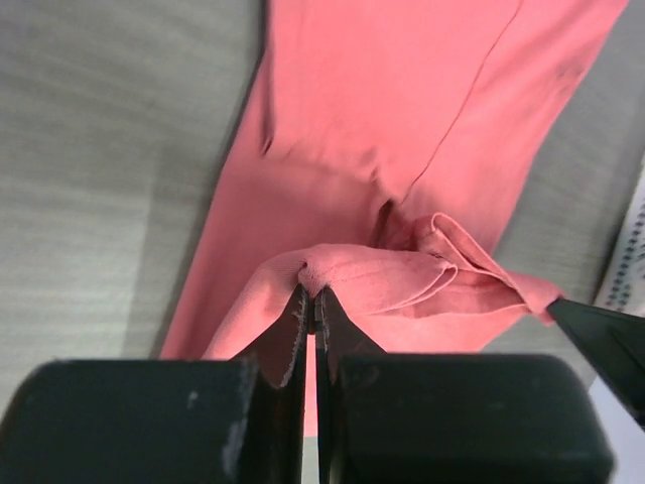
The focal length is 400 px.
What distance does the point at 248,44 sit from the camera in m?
0.18

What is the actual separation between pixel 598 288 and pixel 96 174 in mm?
563

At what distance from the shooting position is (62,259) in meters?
0.18

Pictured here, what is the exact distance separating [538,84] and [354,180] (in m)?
0.17

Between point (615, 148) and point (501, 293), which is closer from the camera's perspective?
point (501, 293)

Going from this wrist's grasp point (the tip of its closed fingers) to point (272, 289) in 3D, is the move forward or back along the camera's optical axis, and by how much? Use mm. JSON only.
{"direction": "forward", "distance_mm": 23}

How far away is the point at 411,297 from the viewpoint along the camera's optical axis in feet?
0.65

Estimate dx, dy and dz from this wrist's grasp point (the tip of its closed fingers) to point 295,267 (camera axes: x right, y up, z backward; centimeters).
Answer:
(-0.8, 0.8, -1.6)

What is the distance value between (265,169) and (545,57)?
0.726 ft

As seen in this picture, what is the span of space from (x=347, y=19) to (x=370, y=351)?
0.18 meters

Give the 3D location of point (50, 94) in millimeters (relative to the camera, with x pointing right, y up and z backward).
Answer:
(-107, 59, -154)

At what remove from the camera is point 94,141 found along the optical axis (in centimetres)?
16.7

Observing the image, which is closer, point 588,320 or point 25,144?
point 25,144

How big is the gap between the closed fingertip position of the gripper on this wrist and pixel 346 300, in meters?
0.03

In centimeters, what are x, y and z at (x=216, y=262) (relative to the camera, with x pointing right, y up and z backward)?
(-5.8, -1.0, -21.3)

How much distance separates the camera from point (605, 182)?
411 mm

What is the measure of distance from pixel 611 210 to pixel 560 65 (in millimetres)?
231

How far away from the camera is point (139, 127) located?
17.4 centimetres

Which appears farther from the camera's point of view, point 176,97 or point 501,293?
point 501,293

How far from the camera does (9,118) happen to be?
0.15m

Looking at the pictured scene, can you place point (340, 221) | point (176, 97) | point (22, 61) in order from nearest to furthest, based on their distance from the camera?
point (22, 61) < point (176, 97) < point (340, 221)

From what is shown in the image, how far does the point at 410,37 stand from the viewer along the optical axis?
0.22 meters

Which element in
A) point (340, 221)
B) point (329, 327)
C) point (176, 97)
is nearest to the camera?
point (329, 327)

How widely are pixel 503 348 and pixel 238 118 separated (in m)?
0.37

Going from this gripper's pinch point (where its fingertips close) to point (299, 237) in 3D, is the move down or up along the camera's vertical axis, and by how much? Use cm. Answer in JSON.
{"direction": "up", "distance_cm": 2.2}

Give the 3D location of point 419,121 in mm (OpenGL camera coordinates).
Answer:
(60, 77, -246)

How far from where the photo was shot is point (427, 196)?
0.885 ft
